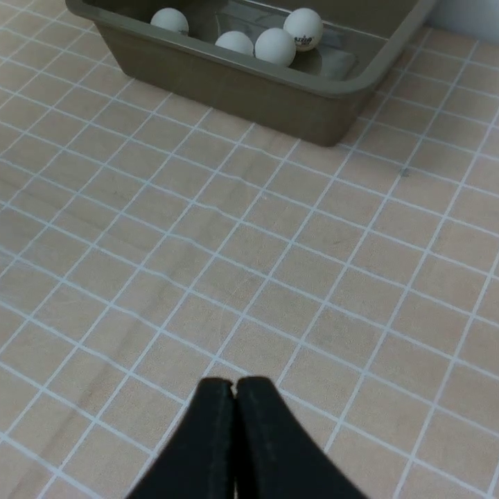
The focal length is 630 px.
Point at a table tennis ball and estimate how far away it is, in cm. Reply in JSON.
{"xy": [275, 47], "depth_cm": 59.7}
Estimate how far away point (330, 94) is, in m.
0.47
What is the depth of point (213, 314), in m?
0.47
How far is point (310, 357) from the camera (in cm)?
44.2
